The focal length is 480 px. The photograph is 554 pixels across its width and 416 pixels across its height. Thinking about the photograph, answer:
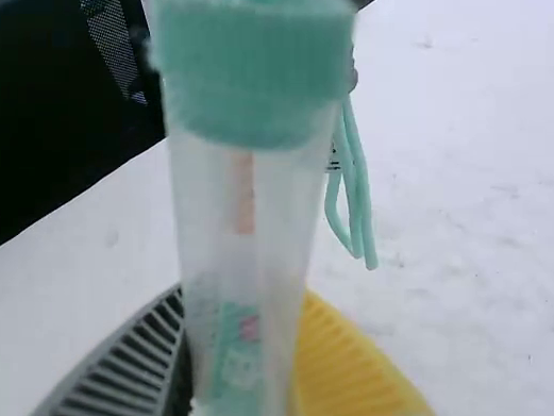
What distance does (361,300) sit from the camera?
271 mm

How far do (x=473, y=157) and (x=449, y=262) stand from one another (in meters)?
0.098

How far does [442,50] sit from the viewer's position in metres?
0.470

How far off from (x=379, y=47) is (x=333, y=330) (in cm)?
46.0

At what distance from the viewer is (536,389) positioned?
20.9 centimetres

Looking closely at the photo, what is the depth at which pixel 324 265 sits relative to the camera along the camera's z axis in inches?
11.76

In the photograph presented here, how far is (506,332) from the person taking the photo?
23.3 centimetres

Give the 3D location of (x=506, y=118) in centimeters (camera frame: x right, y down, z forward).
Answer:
(16.8, -6.6, 36.0)

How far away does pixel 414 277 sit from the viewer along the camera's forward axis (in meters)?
0.274

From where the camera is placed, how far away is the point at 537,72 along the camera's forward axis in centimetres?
39.4

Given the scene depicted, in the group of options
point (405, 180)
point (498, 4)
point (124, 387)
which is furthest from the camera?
point (498, 4)

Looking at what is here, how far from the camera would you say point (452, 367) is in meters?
0.227

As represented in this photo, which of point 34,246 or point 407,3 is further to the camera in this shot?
point 407,3

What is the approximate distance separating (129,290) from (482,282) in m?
0.224

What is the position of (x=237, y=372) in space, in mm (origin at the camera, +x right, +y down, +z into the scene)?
(-9, 37, 109)

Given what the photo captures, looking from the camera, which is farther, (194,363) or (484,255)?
(484,255)

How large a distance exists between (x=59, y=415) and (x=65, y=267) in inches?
12.78

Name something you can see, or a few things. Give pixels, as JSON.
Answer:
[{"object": "pouch", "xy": [250, 157]}]
